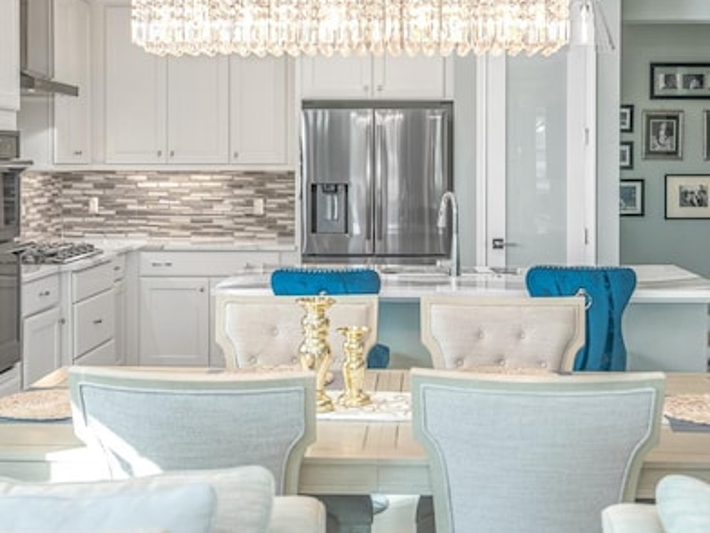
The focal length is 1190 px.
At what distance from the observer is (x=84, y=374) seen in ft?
7.99

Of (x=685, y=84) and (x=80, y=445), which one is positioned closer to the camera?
(x=80, y=445)

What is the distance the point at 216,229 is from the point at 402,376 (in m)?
4.22

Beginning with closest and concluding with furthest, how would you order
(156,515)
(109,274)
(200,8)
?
1. (156,515)
2. (200,8)
3. (109,274)

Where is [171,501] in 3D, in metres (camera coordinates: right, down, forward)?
(-0.25, 0.32, 1.62)

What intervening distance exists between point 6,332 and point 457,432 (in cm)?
304

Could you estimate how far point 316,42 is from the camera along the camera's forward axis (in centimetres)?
411

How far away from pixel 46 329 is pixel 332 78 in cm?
239

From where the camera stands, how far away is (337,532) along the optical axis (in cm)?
290

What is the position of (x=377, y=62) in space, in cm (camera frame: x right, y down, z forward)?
(13, -120, 698)

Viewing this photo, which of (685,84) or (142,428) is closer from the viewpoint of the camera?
(142,428)

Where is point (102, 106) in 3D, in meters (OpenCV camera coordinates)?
(-1.54, -0.98, 7.22)

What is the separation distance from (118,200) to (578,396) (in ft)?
18.7

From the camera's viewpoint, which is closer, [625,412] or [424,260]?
[625,412]

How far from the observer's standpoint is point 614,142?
6.66m

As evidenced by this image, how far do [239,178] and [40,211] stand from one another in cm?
126

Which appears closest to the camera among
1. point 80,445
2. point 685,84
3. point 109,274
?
point 80,445

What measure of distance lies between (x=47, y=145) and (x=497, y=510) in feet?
16.5

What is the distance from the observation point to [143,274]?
280 inches

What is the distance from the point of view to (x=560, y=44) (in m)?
4.14

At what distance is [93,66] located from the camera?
7.18m

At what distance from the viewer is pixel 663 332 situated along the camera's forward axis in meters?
4.91

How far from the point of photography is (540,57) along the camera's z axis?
6600 millimetres
